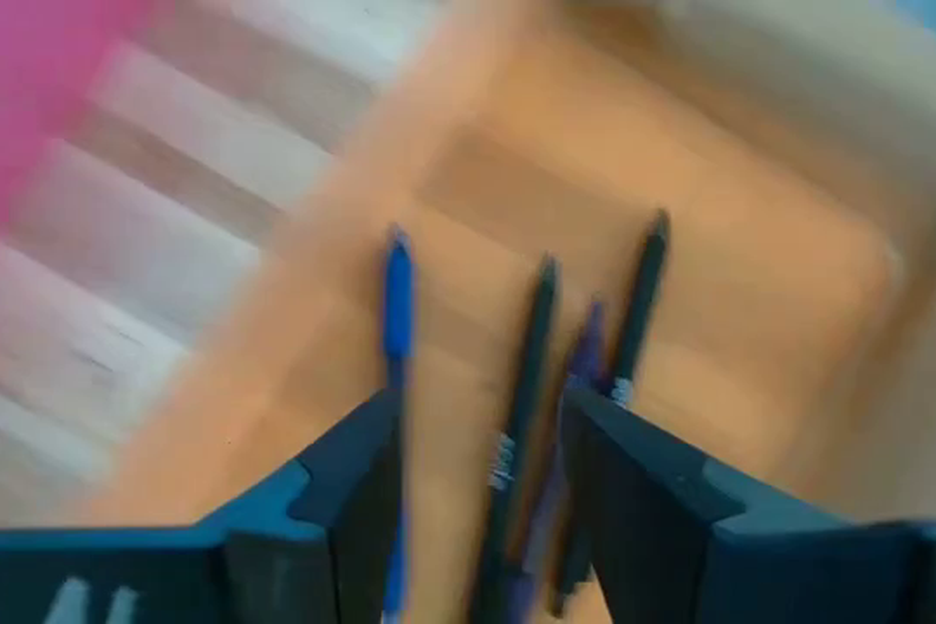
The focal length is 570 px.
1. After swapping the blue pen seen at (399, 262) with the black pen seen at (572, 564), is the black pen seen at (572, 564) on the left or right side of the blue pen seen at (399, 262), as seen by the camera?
left
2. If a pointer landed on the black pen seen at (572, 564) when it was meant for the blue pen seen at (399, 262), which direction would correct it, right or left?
left
